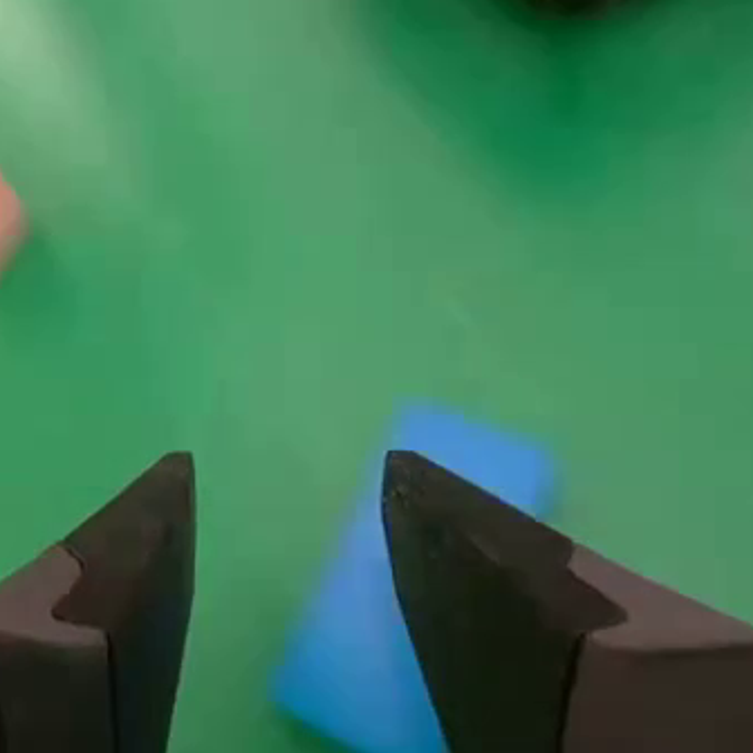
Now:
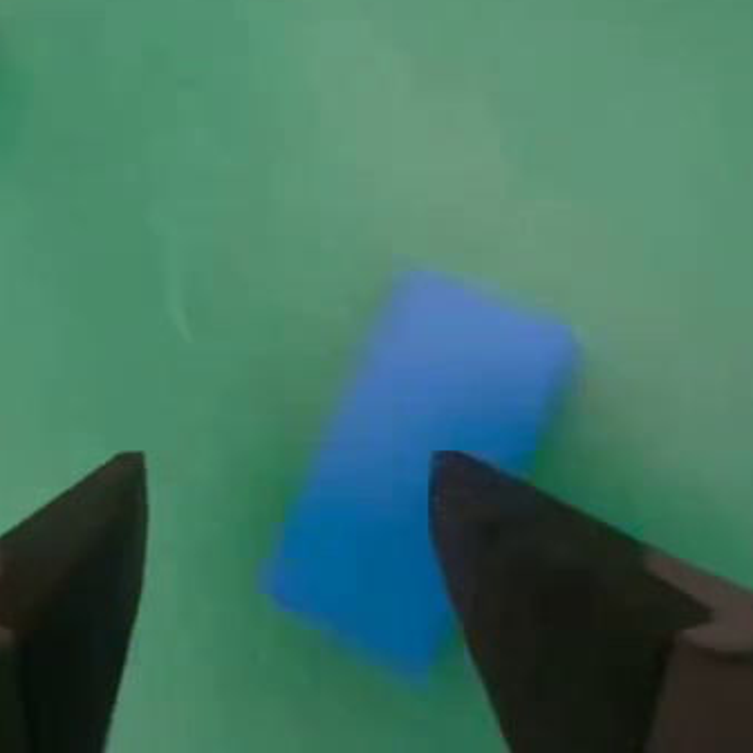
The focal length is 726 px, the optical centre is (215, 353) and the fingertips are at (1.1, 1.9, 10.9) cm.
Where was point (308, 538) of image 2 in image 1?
[309, 650]
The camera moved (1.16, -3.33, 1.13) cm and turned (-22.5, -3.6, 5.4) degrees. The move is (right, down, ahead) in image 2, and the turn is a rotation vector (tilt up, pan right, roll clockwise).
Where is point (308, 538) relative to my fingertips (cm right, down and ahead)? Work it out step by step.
In image 1: (309, 650)
Lens distortion: small
Corrected for the turn = (309, 650) rotated by (22.5, 3.6, -5.4) degrees = (361, 340)
Shift in y = 340 - 538 = -198 px
Pixels from centre = 340 - 353 = -13 px
Depth = (focal length * move down - pixels from centre * move ahead) / shift = (726 * (-3.33) - (-13) * 1.13) / (-198) = (-2417.58 - (-14.69)) / (-198) = -2402.89 / (-198) = 12.1 cm
Right of the camera = (x - centre x) * depth / focal length = (308 - 215) * 12.1 / 726 = 1.6 cm
Down from the camera = (y - centre y) * depth / focal length = (538 - 353) * 12.1 / 726 = 3.1 cm
Offset = (right, down, depth) - fingertips = (1.6, 3.1, 12.1) - (1.1, 1.9, 10.9) = (0.5, 1.2, 1.2) cm
Between the fingers? maybe
